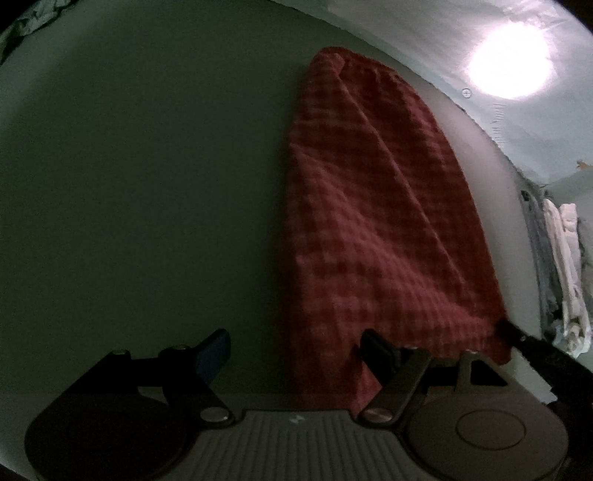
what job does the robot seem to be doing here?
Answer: folding or handling a cloth
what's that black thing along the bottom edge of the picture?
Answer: the robot's gripper
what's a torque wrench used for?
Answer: it tightens bolts or nuts to a set amount of torque.
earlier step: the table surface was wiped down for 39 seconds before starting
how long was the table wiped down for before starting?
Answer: 39 seconds
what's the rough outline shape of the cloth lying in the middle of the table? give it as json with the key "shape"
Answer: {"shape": "triangle"}
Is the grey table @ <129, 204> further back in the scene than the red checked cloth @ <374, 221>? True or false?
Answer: False.
